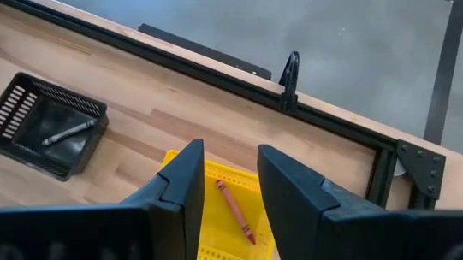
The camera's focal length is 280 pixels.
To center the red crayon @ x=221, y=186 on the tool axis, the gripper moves 0.1 cm right and 18.1 cm down.
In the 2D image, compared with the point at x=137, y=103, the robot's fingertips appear lower.
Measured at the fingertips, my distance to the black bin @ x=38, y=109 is 43.5 cm.
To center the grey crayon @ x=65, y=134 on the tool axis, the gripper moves 23.3 cm left and 13.1 cm down.
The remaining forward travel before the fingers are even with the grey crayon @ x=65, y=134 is 27.9 cm.
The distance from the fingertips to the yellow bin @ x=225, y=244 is 29.8 cm.
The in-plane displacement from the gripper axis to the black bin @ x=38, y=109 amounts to 28.7 cm left and 10.2 cm down.
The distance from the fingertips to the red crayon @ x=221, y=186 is 28.7 cm.
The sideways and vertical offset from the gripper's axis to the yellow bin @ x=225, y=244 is 0.6 cm right and 23.9 cm down.
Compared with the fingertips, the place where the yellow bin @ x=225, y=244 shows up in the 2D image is lower.
